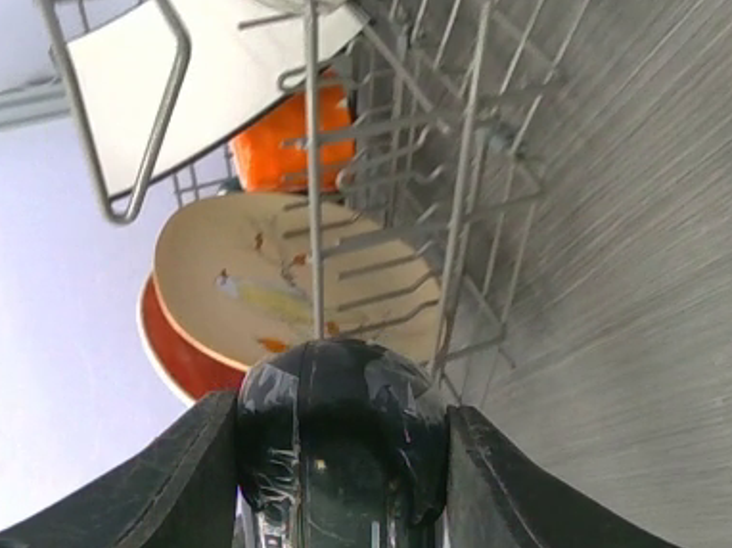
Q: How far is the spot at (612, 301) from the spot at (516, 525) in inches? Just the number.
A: 13.7
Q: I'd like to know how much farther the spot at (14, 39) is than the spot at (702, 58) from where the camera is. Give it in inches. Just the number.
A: 18.8
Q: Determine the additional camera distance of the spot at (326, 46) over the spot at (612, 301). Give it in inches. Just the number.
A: 3.0
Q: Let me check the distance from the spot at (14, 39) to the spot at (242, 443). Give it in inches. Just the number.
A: 31.1
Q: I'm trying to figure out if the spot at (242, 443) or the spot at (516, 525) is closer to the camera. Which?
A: spot at (516, 525)
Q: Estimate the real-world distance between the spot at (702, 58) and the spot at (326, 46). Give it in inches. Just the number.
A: 9.6
